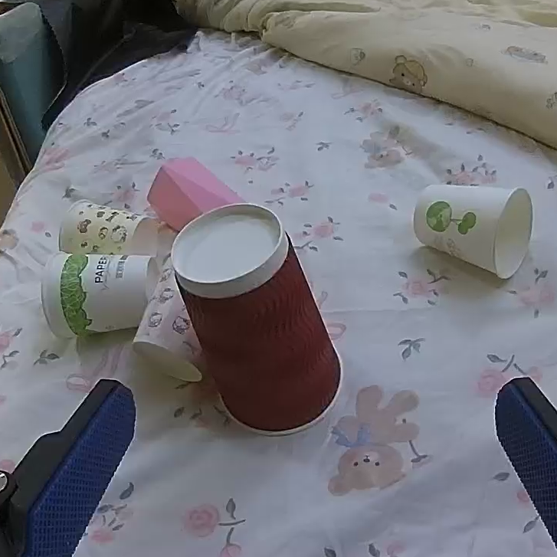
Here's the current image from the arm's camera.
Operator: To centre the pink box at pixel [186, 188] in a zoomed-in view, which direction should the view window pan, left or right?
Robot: Left
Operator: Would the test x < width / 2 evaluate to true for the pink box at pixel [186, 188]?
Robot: Yes
